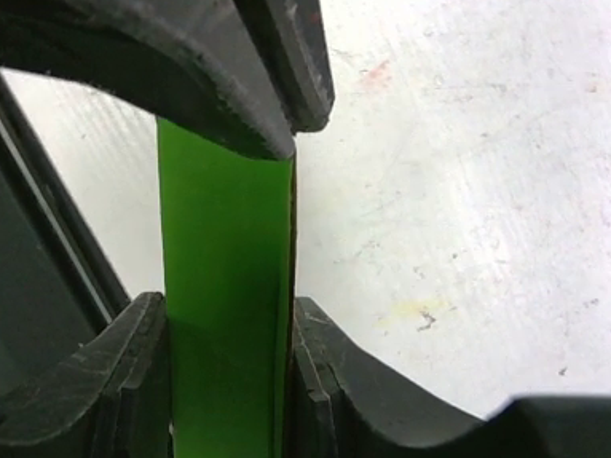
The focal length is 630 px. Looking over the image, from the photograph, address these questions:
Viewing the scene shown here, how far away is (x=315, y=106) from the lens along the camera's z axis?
0.266 ft

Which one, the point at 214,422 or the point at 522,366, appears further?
the point at 522,366

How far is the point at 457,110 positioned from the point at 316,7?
175 millimetres

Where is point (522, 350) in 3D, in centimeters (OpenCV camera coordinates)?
(8.7, 4.9, 27.1)

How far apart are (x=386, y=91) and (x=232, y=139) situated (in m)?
0.160

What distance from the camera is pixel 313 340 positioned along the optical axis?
107 mm

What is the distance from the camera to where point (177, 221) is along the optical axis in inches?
4.60

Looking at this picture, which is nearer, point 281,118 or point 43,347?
point 281,118

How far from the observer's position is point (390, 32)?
22.4 cm

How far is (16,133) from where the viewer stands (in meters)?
0.228

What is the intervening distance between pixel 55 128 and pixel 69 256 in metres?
0.052

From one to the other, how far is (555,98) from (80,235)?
0.612ft

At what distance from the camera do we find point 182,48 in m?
0.049

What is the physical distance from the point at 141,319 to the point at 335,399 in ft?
0.157

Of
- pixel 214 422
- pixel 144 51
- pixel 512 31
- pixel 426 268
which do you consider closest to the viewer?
pixel 144 51

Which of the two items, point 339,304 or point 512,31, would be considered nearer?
point 512,31

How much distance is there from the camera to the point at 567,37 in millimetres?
228

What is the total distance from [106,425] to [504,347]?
0.721 ft

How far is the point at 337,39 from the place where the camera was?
0.223m

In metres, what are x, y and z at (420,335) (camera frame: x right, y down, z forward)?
(0.046, 0.043, 0.266)

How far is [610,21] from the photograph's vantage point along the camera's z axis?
22.8cm

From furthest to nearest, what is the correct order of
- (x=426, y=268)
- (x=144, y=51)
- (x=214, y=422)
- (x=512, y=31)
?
(x=426, y=268) > (x=512, y=31) > (x=214, y=422) > (x=144, y=51)

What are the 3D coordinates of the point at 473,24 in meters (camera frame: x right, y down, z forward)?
(0.058, -0.072, 0.225)
